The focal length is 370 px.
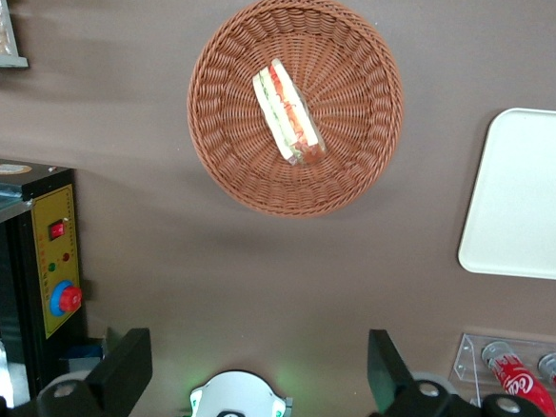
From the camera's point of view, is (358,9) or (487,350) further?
(487,350)

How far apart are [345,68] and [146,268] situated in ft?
1.54

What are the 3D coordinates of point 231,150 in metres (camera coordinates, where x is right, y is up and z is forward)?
(-0.070, 0.088, 0.572)

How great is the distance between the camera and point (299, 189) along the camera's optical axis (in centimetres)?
57.2

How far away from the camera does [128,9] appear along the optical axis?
53.3 cm

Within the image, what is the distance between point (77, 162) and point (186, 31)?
0.895 ft

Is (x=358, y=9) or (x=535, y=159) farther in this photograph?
(x=535, y=159)

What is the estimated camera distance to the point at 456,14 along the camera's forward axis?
1.648 ft

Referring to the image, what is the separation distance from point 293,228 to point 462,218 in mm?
275

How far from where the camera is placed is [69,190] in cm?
60.5

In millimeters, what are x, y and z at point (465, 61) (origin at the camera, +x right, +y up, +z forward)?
(267, 210, 519)

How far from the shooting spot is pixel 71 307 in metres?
0.62

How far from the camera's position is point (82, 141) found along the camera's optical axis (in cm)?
59.7

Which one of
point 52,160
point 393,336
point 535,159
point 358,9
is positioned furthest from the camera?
point 393,336

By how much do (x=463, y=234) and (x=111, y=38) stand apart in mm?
619

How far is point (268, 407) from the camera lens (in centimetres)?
66.3

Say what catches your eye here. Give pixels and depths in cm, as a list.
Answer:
- basket [221,146]: 56.0 cm
- sandwich [288,112]: 46.4 cm

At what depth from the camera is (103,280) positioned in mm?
673
